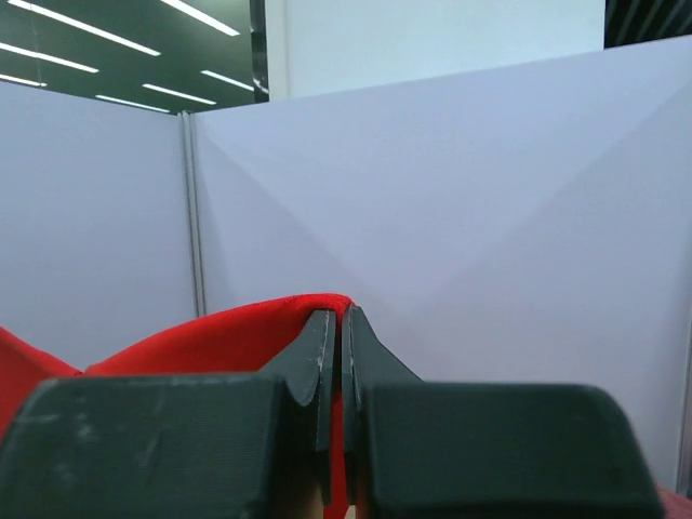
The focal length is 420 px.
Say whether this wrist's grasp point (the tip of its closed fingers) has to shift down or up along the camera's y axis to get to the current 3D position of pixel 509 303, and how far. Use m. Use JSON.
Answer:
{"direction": "down", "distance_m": 0.075}

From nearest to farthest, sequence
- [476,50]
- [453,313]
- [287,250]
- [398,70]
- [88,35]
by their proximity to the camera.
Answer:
[453,313] → [287,250] → [476,50] → [398,70] → [88,35]

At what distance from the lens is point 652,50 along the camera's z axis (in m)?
0.72

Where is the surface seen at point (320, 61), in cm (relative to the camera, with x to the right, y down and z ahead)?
(-10.6, -77.2, 164.3)

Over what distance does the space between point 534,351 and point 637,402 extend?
203 millimetres

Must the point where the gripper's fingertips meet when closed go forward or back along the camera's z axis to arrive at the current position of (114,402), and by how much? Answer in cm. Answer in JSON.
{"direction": "back", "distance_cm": 11.6}

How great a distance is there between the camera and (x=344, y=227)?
1.02m

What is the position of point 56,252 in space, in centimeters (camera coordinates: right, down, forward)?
(-62.8, -1.4, 90.5)

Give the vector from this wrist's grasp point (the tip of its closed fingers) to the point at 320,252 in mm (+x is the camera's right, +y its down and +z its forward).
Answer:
(-65, -34, 914)

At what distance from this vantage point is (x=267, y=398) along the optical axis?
0.121 ft

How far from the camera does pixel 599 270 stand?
80.8 cm

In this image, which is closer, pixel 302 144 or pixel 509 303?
pixel 509 303

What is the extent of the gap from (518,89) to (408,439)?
91.8 cm

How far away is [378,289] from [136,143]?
70.3 centimetres

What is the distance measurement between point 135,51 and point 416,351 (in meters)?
3.04

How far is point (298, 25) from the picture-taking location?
1.66 meters

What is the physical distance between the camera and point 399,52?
1512 mm

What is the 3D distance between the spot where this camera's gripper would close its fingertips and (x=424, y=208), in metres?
0.81

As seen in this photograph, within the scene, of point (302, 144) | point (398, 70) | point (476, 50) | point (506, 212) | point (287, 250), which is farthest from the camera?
point (398, 70)

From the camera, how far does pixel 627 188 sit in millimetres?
769

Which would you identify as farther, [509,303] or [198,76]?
[198,76]

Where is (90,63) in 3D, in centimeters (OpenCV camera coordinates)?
(-166.6, -126.7, 271.1)

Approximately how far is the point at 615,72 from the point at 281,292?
34.32 inches

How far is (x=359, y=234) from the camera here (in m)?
1.01

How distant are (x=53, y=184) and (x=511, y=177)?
0.95 metres

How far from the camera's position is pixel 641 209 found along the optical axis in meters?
0.76
